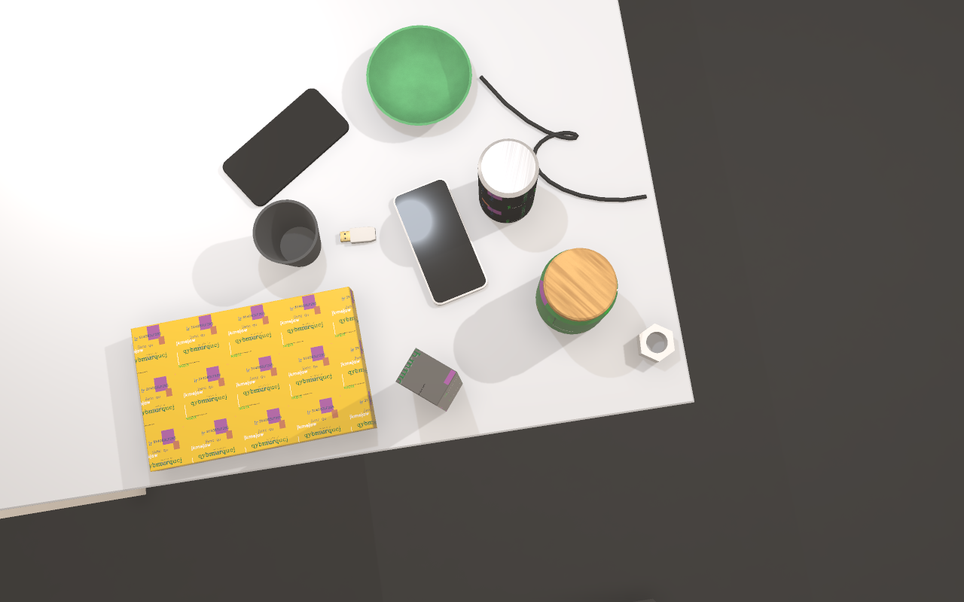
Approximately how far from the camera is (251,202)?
3.512 ft

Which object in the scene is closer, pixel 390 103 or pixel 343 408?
pixel 343 408

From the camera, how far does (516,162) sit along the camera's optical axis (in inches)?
37.36

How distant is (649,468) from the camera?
5.472ft

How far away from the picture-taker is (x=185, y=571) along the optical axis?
5.402 ft

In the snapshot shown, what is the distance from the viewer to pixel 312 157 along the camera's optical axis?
3.510 feet

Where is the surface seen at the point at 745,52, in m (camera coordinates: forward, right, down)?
(1.792, 0.533, -0.503)

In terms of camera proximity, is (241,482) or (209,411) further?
(241,482)

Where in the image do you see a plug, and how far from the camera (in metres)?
[358,235], 1.054 metres

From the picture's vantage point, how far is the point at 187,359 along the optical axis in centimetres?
100.7

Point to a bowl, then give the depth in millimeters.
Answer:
(419, 75), 1089 millimeters

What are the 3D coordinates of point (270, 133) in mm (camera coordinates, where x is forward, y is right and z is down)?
(1075, -256, -203)

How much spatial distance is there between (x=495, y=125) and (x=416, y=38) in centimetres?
14.3

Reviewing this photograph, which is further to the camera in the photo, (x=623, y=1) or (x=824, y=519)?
(x=623, y=1)

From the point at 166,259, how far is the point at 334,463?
0.716m

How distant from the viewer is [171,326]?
101.3 centimetres

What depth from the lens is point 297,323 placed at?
3.322 feet

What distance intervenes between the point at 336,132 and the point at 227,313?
0.253 metres

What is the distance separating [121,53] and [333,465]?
2.819 ft
